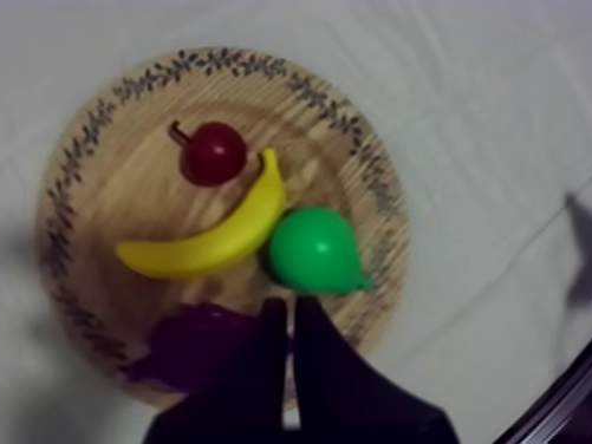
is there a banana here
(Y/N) Y
